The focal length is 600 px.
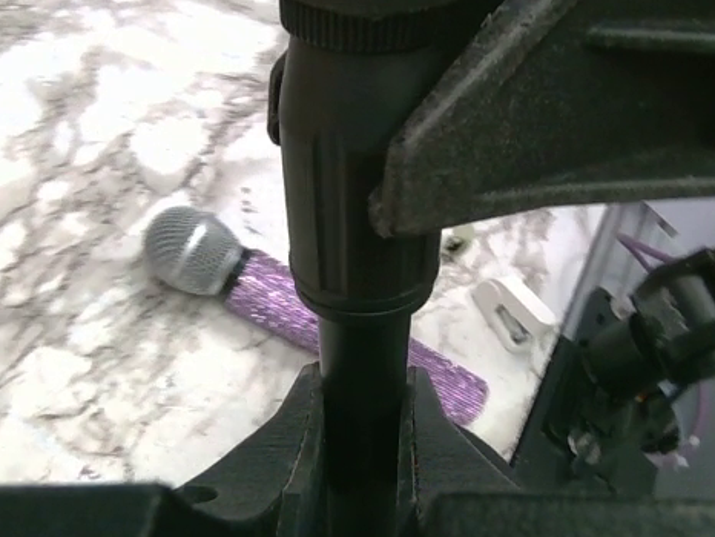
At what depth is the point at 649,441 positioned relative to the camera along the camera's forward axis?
19.56 inches

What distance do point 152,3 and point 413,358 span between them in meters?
0.36

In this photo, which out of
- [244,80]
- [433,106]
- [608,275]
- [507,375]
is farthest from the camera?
[608,275]

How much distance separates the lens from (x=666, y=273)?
426mm

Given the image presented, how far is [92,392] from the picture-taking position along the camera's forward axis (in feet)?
1.06

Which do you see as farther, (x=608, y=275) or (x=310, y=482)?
(x=608, y=275)

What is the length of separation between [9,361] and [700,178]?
0.33 m

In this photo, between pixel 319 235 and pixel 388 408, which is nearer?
pixel 319 235

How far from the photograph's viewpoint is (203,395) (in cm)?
35.0

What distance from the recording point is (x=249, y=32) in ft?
1.82

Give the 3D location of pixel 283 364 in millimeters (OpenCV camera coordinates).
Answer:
(-47, 61, 384)

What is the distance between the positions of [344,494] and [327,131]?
5.8 centimetres

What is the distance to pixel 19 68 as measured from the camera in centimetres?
41.9

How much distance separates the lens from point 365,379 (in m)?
0.11

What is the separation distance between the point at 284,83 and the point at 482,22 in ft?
0.09

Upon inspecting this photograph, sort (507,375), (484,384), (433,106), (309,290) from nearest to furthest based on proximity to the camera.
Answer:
1. (433,106)
2. (309,290)
3. (484,384)
4. (507,375)

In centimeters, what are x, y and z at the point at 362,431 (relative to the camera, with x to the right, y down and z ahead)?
(0.1, 3.1, 11.4)

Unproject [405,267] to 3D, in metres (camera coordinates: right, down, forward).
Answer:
(0.008, 0.000, 0.092)

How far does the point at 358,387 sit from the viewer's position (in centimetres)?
10.9

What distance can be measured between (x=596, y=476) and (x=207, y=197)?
0.36 meters

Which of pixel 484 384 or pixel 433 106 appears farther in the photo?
pixel 484 384

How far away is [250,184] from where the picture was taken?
457 mm

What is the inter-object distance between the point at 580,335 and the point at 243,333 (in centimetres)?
31.4
